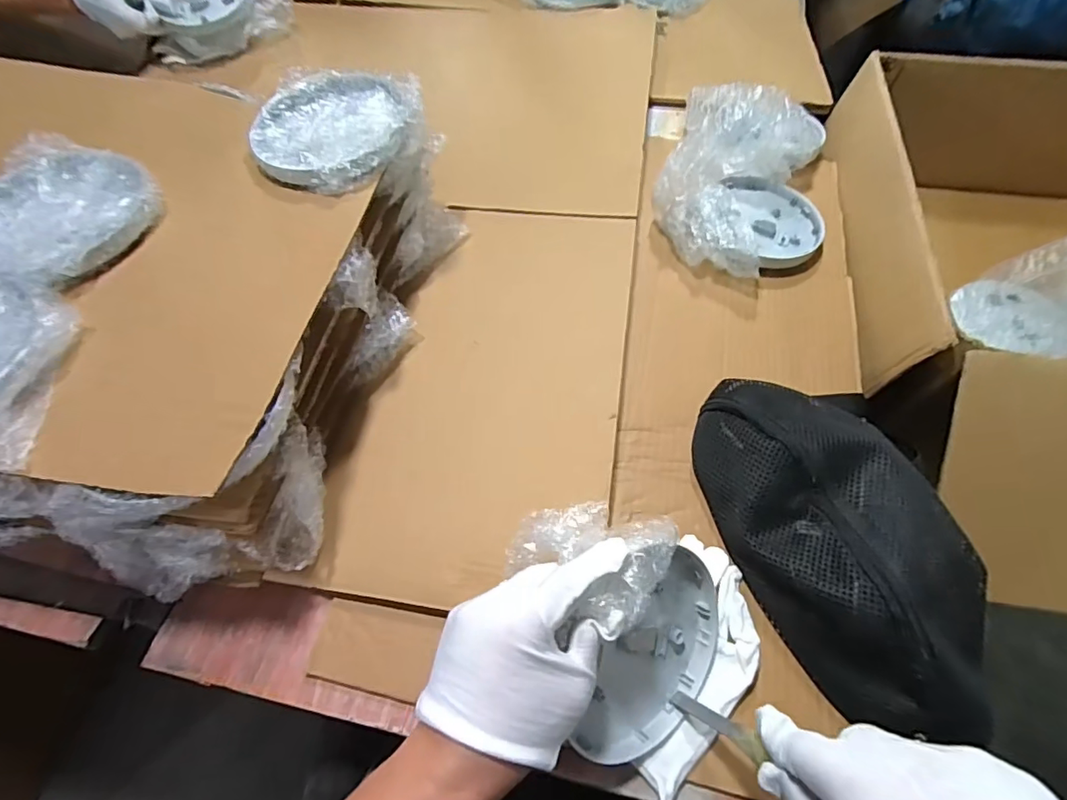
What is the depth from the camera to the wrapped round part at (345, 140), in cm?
45.2
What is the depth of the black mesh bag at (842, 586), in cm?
38.3
